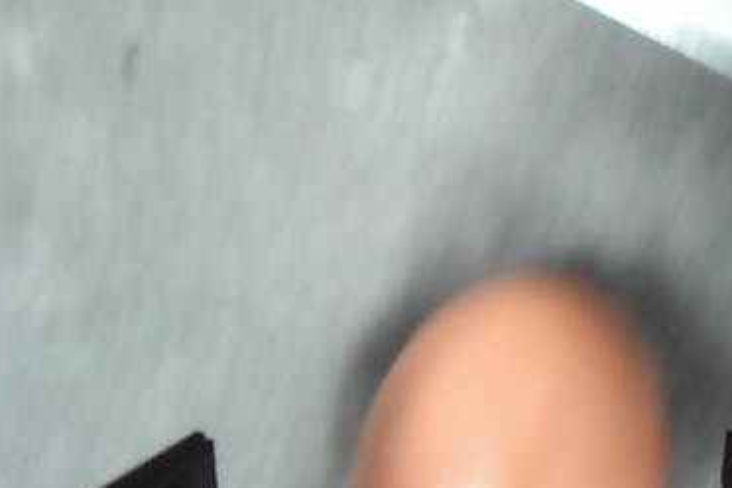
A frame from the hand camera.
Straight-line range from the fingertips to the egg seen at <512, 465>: 0.5 in.
